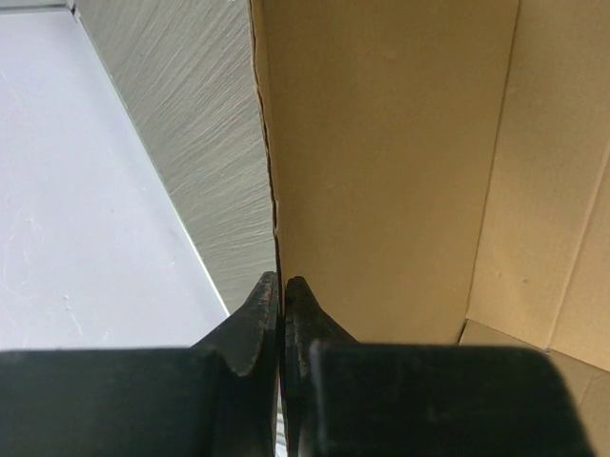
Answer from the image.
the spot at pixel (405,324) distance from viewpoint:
25cm
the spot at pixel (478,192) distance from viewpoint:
27cm
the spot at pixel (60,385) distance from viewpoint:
3cm
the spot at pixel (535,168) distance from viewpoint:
25cm
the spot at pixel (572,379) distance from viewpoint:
28cm
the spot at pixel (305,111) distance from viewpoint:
15cm
